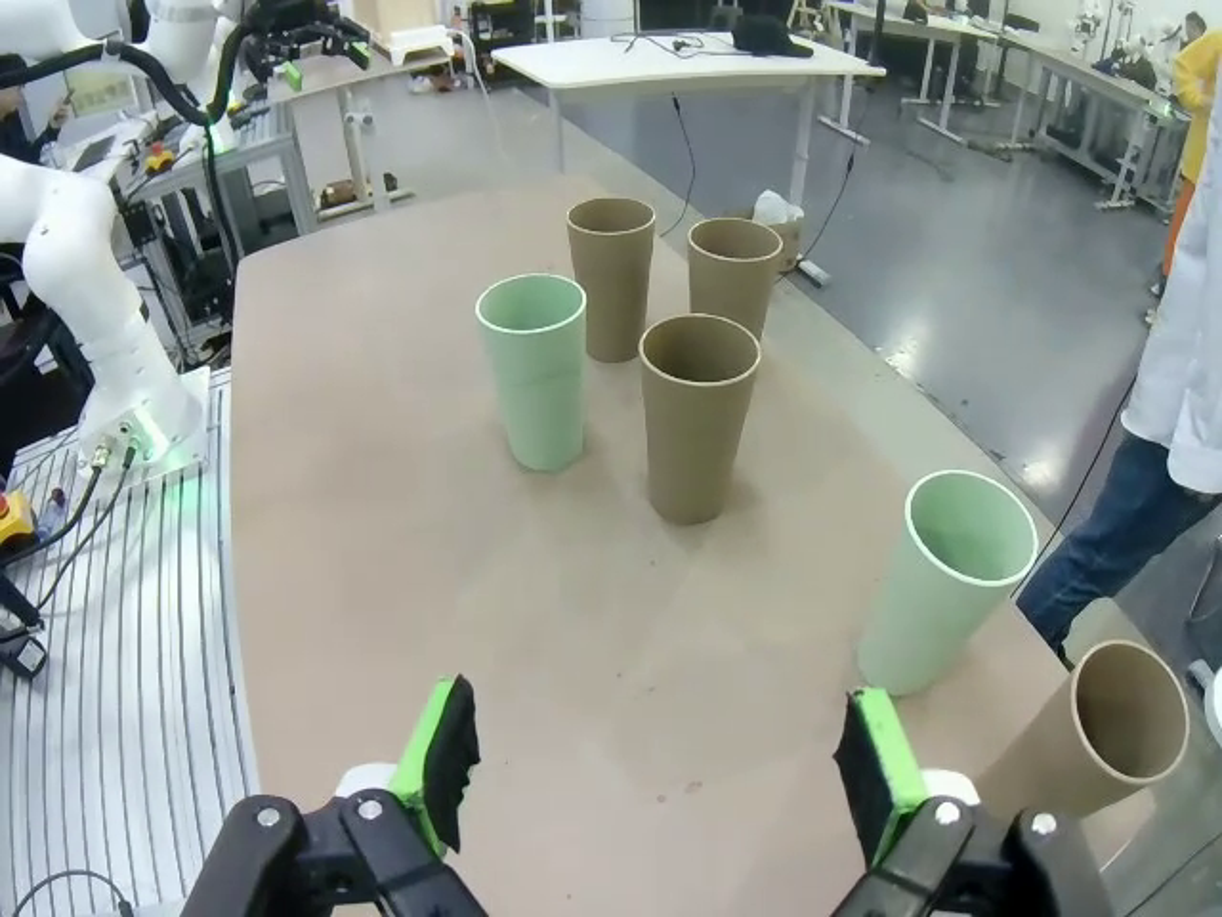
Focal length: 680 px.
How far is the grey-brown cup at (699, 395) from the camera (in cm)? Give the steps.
Actual span ≈ 17.0 cm
Edges: (699, 316), (699, 522)
Span in pixels = 522 − 316 = 206 px
Distance = focal length × actual span ÷ span in pixels = 680 × 17.0 ÷ 206 = 56.1 cm
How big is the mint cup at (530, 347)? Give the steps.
Actual span ≈ 17.1 cm
Edges: (530, 276), (530, 469)
Span in pixels = 469 − 276 = 193 px
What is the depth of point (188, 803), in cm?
52.8
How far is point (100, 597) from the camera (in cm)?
68.5
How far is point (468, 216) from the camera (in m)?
1.00
